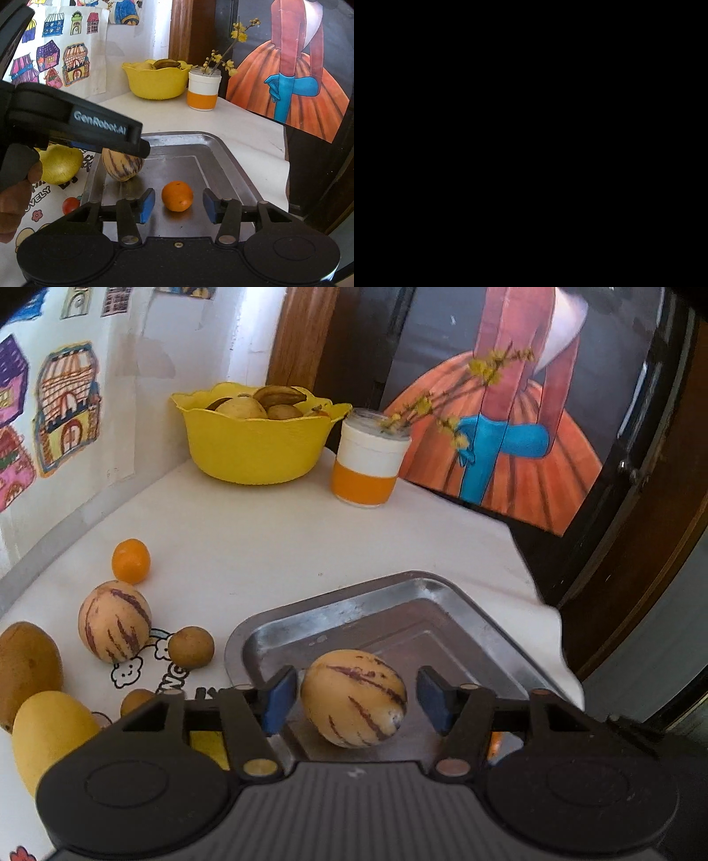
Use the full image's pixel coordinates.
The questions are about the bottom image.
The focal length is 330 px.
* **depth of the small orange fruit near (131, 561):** 20cm
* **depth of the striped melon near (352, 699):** 12cm
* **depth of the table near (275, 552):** 28cm
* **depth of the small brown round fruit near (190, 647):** 17cm
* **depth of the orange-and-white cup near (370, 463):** 35cm
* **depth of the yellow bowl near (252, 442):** 29cm
